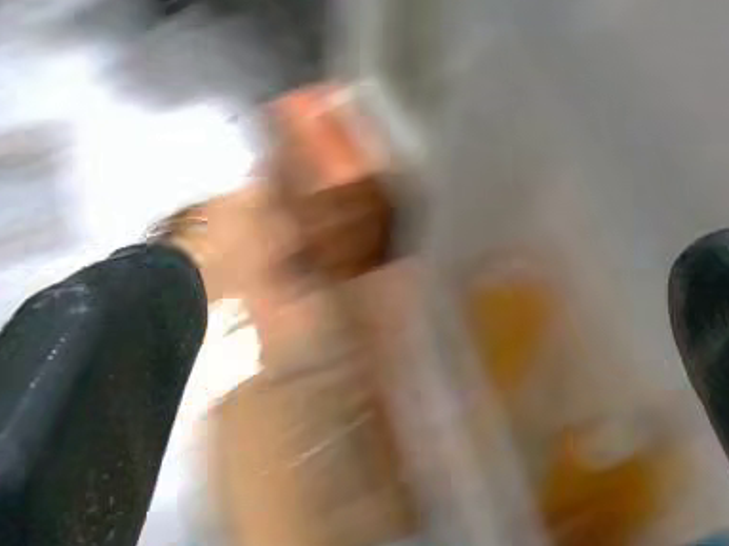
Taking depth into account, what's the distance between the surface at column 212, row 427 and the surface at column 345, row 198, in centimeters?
The distance is about 31.9 centimeters.

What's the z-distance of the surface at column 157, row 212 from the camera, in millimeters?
The depth is 1159 millimeters.

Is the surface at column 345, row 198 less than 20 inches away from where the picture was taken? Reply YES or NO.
NO

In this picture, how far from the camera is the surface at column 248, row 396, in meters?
0.945 meters or so.

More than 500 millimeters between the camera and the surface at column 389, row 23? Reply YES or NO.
YES

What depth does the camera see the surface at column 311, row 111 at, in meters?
Roughly 1.038 meters.

